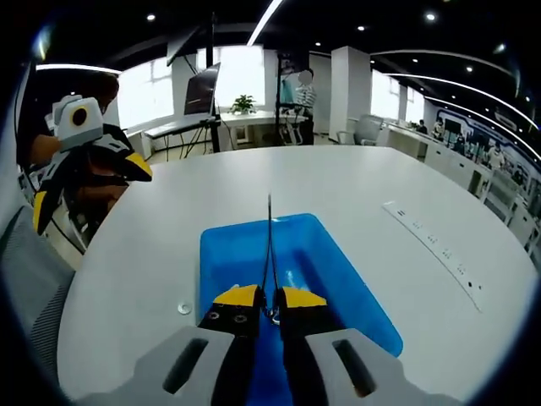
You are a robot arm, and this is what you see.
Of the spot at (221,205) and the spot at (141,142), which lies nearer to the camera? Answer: That's the spot at (221,205).
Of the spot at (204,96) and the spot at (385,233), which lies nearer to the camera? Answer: That's the spot at (385,233).
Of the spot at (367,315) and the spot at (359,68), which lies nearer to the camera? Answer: That's the spot at (367,315).
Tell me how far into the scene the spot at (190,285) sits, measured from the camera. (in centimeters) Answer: Depth: 16.9cm.
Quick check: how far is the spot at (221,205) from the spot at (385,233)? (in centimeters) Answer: Best guess: 27.9cm.
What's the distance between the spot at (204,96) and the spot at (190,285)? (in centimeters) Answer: Looks like 74.4cm.
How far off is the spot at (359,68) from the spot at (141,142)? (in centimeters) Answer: 507.5cm
